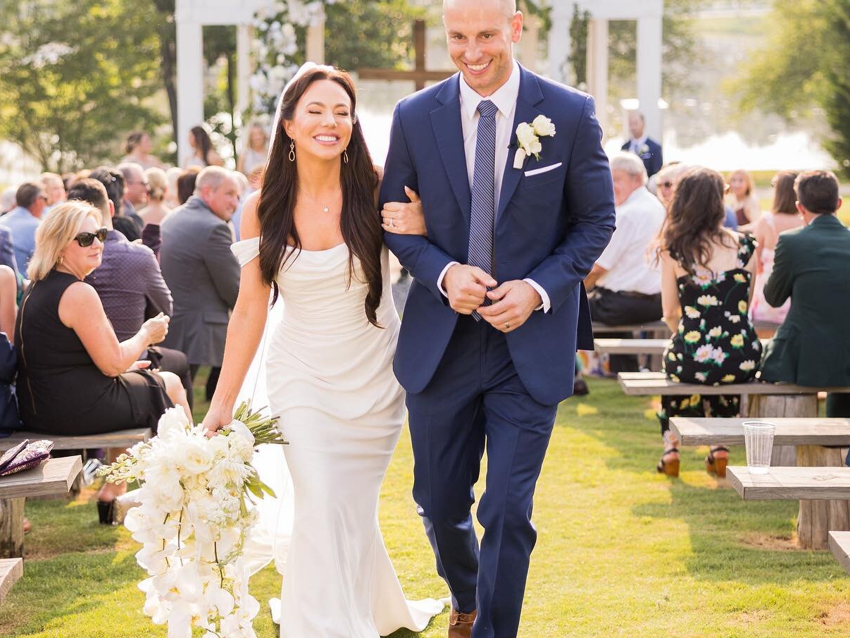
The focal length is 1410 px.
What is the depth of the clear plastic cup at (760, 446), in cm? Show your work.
Opposite edges: (758, 419), (760, 474)
Real span ≈ 23.2 cm
Span in pixels = √((760 - 758)² + (474 - 419)²) = 55 px
Depth = focal length × real span / span in pixels = 1410 × 23.2 / 55 = 594.8 cm
